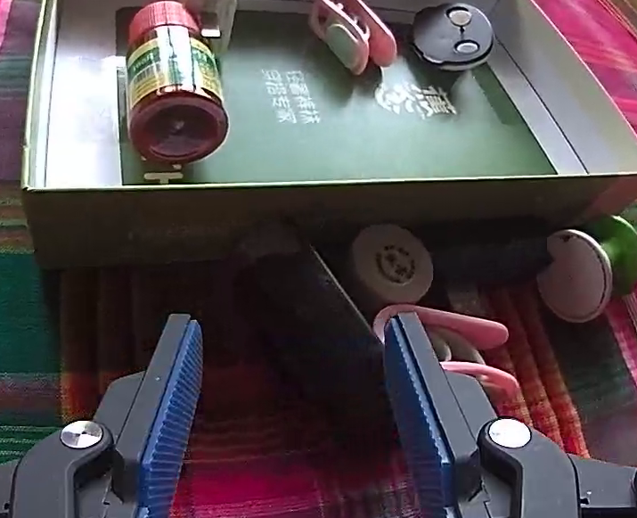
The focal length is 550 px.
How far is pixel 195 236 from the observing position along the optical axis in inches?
5.93

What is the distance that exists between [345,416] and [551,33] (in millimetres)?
224

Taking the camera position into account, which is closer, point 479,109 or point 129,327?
point 129,327

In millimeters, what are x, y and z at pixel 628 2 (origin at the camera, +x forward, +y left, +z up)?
(451, -323, 249)

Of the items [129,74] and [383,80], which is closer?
[129,74]

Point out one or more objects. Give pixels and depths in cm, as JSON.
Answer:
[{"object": "green-and-white spool", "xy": [592, 273], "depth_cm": 17.4}, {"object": "white disc", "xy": [391, 270], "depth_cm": 15.9}, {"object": "green box", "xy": [201, 209], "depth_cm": 13.9}, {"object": "red bottle", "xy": [172, 80], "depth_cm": 15.3}, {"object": "pink clip", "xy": [469, 327], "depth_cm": 16.0}, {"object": "black bar", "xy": [312, 329], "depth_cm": 14.0}]

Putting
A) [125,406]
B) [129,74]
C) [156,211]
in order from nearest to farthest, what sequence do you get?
1. [125,406]
2. [156,211]
3. [129,74]

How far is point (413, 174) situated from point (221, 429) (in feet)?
0.396

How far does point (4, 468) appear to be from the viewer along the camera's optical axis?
2.92 inches

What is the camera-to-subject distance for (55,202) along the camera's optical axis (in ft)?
0.398

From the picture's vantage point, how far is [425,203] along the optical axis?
0.167 metres

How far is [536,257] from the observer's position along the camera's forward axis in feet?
0.614

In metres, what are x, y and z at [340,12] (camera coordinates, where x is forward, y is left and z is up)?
(0.224, -0.011, 0.107)

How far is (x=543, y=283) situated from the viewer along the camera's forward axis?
19.4cm

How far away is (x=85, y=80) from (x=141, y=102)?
0.167ft

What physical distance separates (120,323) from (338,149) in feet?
0.339

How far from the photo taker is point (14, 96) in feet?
0.571

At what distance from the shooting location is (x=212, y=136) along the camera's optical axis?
0.170 m
